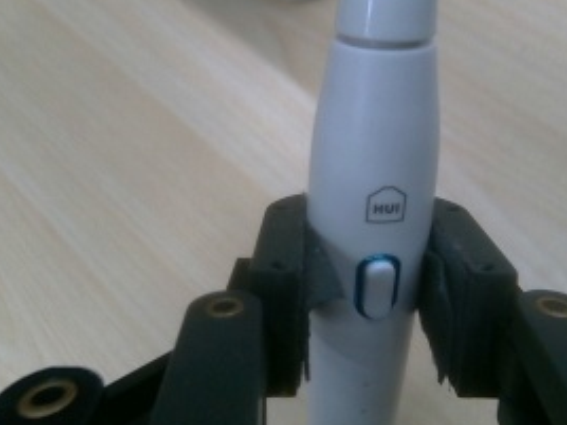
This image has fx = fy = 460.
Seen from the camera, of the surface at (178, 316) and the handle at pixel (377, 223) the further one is the surface at (178, 316).
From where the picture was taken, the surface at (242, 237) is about 0.212 m away.
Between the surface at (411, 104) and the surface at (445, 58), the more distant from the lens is the surface at (445, 58).
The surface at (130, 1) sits 0.267 m from the camera.
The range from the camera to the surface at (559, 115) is 0.195 m.
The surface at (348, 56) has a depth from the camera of 0.074 m.
